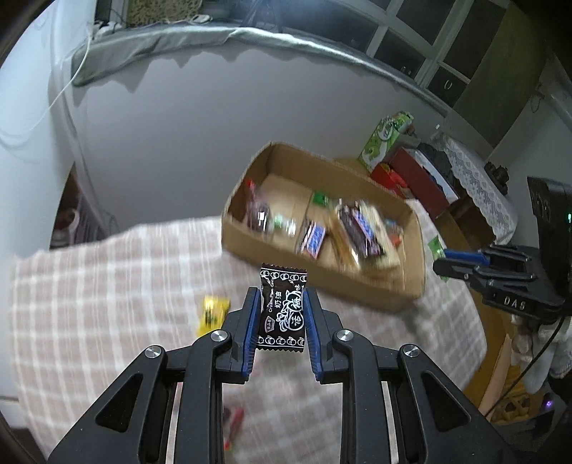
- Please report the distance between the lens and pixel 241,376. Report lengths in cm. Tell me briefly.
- The depth of pixel 241,376 is 6.6 cm.
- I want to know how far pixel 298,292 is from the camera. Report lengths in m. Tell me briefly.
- The depth of pixel 298,292 is 0.125 m.
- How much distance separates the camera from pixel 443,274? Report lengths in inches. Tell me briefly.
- The distance from the camera to pixel 443,274 is 6.6 in.
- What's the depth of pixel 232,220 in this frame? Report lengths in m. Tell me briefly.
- Looking through the camera, pixel 232,220 is about 0.208 m away.
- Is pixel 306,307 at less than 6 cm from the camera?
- No.
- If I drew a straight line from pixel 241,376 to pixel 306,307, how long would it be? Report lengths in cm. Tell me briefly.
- In the real scene, pixel 241,376 and pixel 306,307 are separated by 4.9 cm, point to point.
